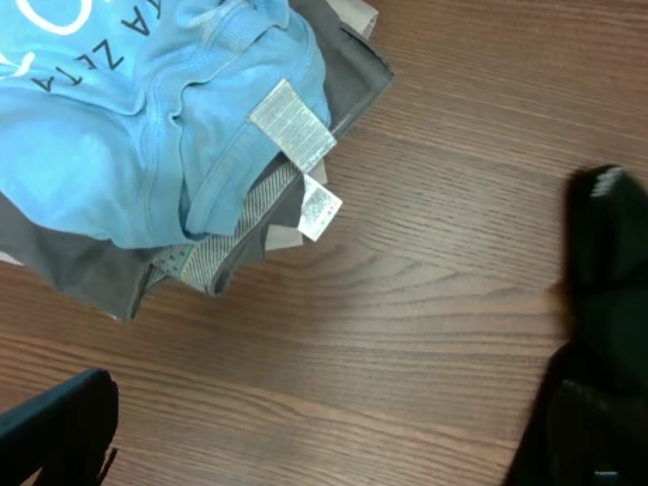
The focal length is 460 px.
1. How far is the cloth at pixel x=96, y=106 laterally from where the fingertips are? In centimetres, please.
left by 13.1 cm
2. Measured only along the gripper's pointing direction, how far away from the fingertips is the cloth at pixel x=96, y=106? In centimetres, please.
approximately 18.3 cm
